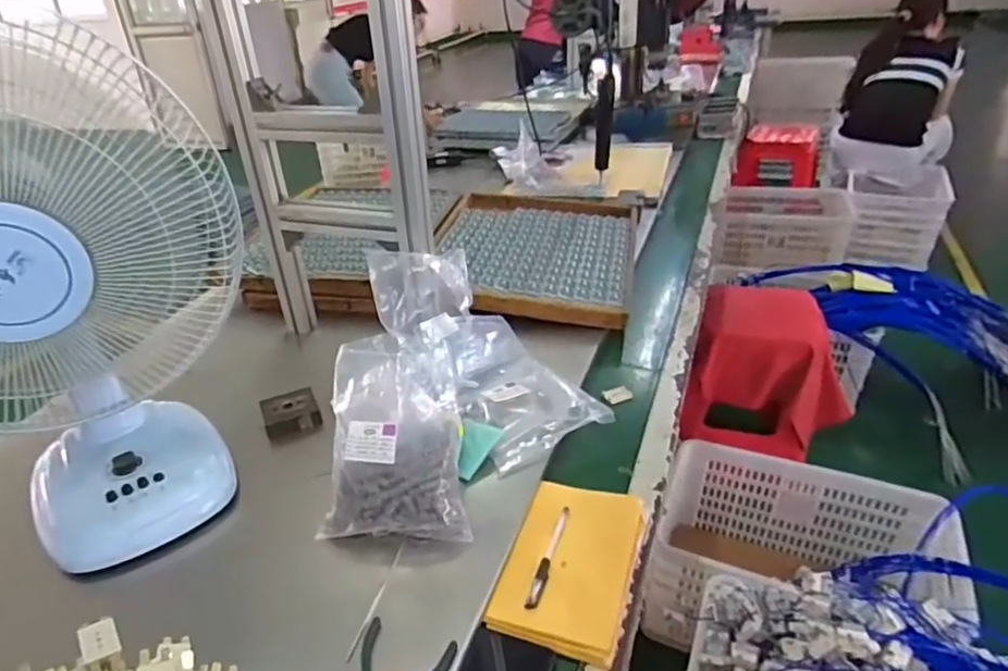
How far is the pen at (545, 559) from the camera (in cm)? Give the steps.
Opposite edges: (566, 506), (529, 610)
True span across the line of sight ≈ 12.1 cm
Span in the image = √((566 − 529)² + (610 − 506)²) = 110 px
Focal length ≈ 620 px
Distance = focal length × true span ÷ span in the image = 620 × 12.1 ÷ 110 = 68.2 cm
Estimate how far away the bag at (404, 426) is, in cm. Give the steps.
Opposite edges: (391, 335), (391, 535)
True span across the line of sight ≈ 23.8 cm
Span in the image = 535 − 335 = 200 px
Distance = focal length × true span ÷ span in the image = 620 × 23.8 ÷ 200 = 73.8 cm
